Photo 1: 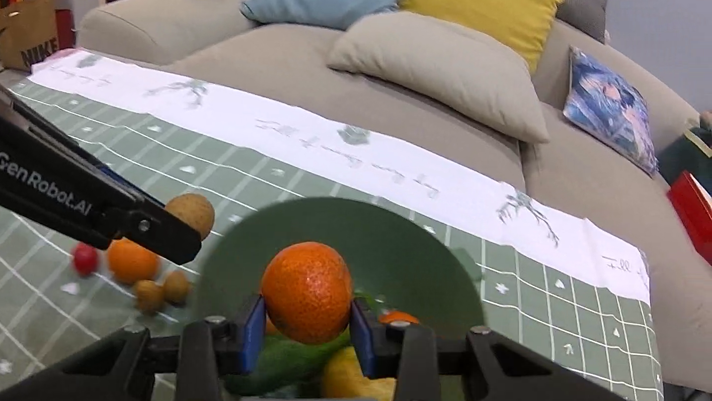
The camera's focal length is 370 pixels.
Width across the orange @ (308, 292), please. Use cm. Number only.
3.6

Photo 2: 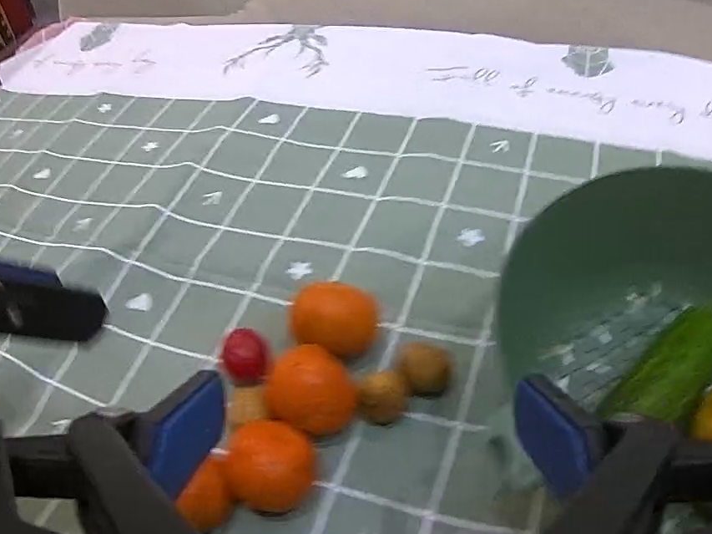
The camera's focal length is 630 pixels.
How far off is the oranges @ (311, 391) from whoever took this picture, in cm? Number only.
28.0

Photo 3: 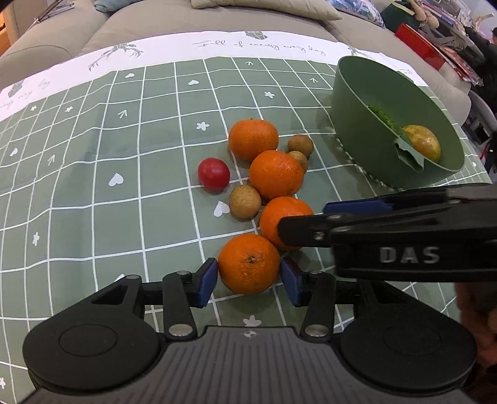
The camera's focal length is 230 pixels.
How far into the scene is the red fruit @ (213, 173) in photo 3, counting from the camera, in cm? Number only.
18.9

